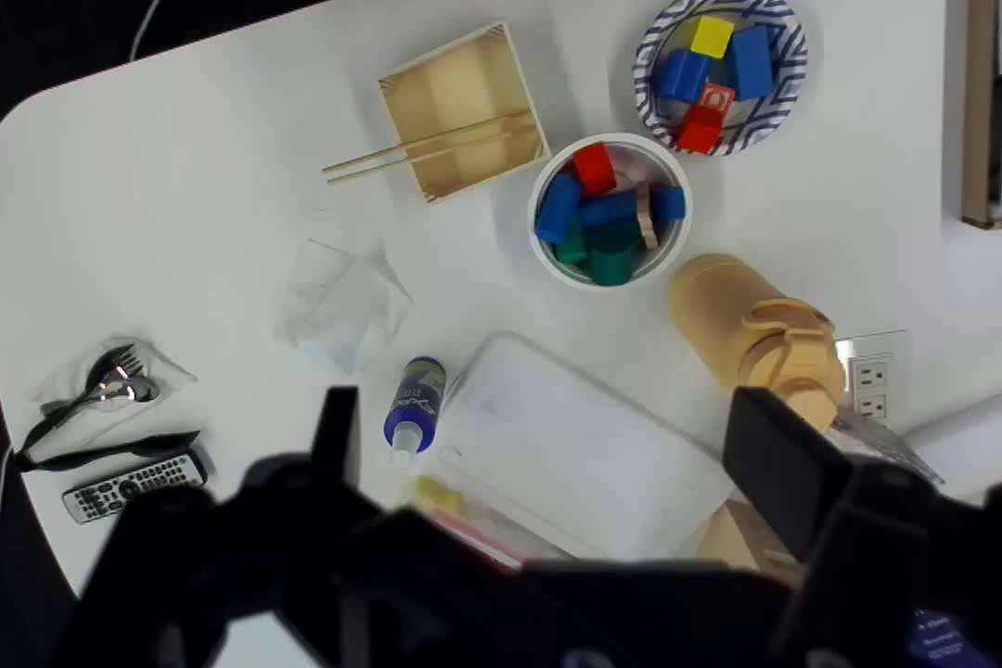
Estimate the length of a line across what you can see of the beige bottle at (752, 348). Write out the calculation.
Real span: about 8.6 cm
Edge pixels: (726, 390), (786, 298)
Span in the image = sqrt((786 - 726)^2 + (390 - 298)^2) = 110 px
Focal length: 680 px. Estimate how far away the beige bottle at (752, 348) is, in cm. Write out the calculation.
Depth = focal length * real span / span in the image = 680 * 8.6 / 110 = 53.2 cm
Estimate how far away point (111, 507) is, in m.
0.903
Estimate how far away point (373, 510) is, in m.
0.106
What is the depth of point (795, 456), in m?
0.130
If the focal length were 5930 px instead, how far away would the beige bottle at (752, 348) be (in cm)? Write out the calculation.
Depth = focal length * real span / span in the image = 5930 * 8.6 / 110 = 463.6 cm
